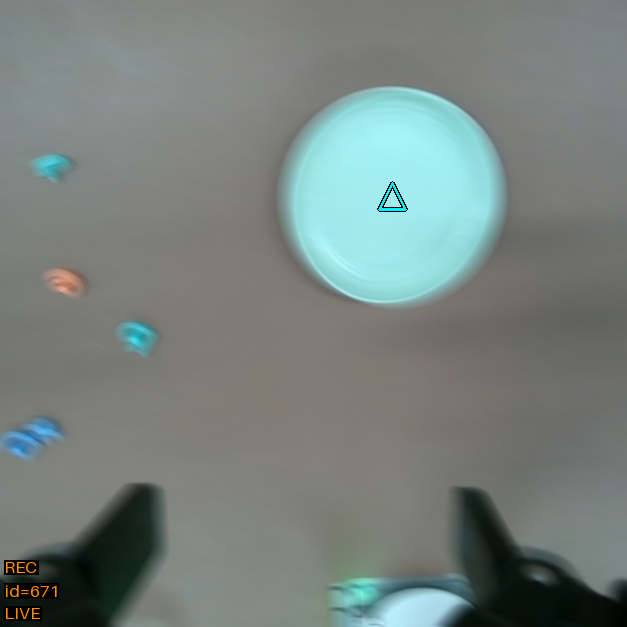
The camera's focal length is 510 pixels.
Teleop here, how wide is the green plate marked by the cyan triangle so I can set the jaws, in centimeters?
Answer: about 19.9 cm
